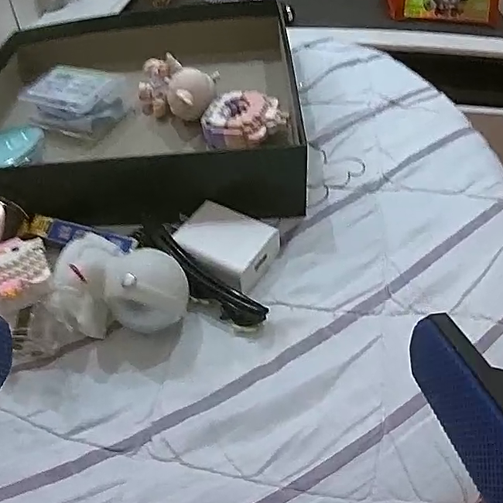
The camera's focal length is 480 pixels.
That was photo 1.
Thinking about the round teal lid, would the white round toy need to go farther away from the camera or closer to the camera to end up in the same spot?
Farther

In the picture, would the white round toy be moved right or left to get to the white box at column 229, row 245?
Right

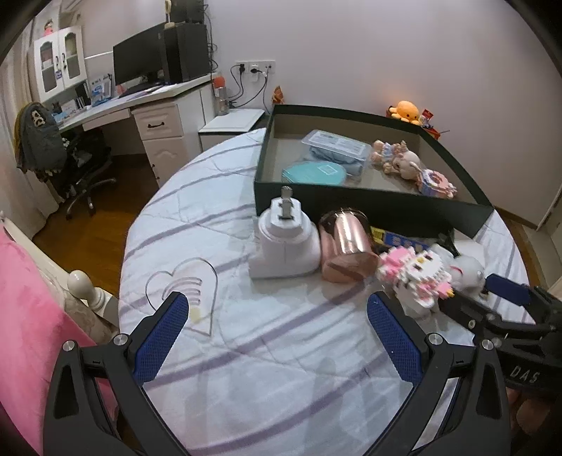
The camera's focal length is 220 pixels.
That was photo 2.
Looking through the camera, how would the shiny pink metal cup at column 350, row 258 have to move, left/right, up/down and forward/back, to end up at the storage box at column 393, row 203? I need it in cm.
Right by 5.0 centimetres, then up by 4.4 centimetres, then forward by 2.3 centimetres

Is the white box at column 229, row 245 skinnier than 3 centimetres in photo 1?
No

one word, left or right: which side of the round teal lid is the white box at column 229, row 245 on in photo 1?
Right

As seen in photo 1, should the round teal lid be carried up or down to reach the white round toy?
Down

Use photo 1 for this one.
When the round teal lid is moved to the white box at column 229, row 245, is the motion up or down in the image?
Down

